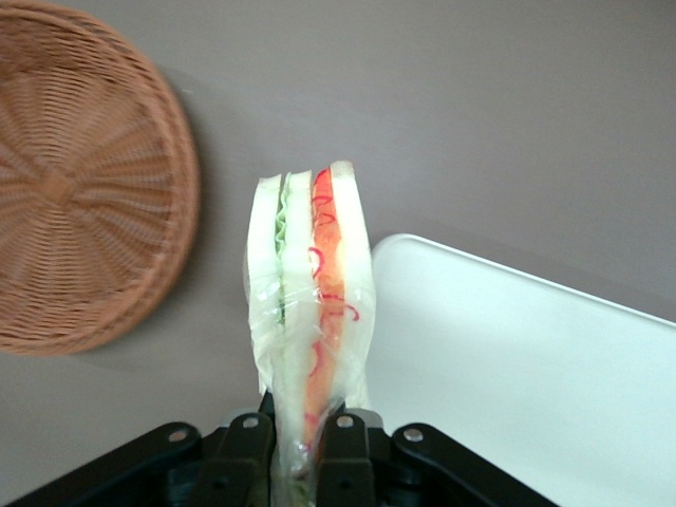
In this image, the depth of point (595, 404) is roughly 38.7cm.
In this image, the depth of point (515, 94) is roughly 36.8cm.
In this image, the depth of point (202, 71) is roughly 37.6cm.
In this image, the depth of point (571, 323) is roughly 38.2cm.
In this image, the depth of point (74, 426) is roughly 41.2cm.
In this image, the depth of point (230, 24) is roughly 37.2cm.
